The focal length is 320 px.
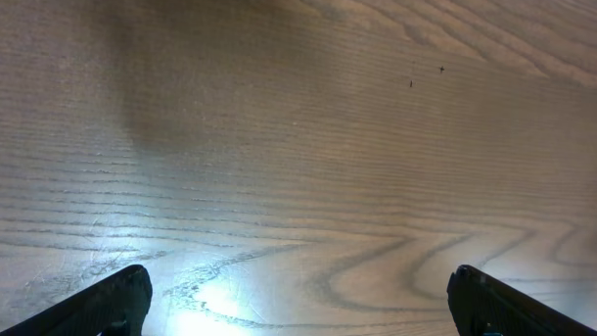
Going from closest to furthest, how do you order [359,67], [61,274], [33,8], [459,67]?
[33,8], [61,274], [359,67], [459,67]

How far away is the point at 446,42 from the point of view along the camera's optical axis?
292mm

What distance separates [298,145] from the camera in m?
0.252

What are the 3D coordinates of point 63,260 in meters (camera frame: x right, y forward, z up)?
(-0.151, 0.203, -0.059)

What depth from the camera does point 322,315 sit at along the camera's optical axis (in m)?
0.283

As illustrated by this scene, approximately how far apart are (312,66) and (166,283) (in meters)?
0.195

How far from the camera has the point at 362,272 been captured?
292 millimetres

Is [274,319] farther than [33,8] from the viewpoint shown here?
Yes

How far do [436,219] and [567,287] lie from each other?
27.6 centimetres

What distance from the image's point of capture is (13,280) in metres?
0.194

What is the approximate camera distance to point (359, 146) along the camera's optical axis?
0.272m

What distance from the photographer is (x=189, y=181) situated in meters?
0.225

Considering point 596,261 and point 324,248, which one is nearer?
point 324,248

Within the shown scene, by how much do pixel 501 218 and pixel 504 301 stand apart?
0.339m

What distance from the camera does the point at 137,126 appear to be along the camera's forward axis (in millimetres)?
208

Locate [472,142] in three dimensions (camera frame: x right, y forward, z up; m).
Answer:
(0.177, 0.321, 0.026)

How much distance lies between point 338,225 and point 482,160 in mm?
177

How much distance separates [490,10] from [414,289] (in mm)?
287

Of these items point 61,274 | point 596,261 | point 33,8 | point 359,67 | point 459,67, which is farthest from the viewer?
point 596,261

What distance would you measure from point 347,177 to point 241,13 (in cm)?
15.1

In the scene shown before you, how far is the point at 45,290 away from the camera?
7.93 inches

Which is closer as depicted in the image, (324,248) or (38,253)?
(38,253)

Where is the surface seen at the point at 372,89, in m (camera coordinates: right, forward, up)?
(0.063, 0.270, 0.066)
